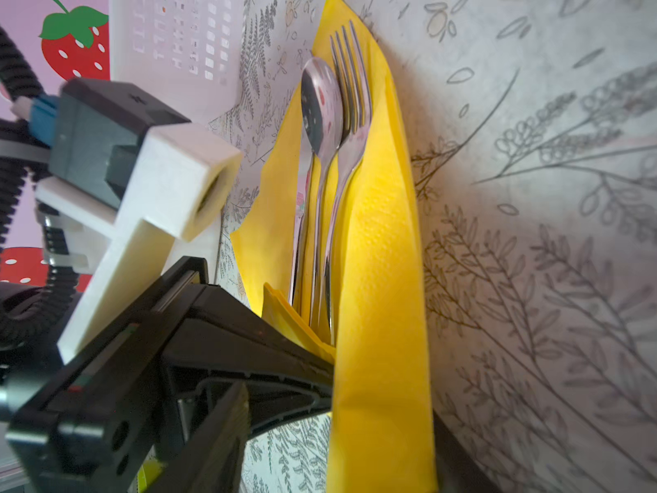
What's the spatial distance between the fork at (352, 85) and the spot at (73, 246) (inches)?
5.2 in

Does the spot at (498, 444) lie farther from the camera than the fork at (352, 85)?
No

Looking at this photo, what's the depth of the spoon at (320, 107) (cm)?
13.6 cm

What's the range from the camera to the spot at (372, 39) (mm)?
122 mm

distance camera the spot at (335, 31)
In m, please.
0.140 m

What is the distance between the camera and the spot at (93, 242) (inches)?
4.1 in

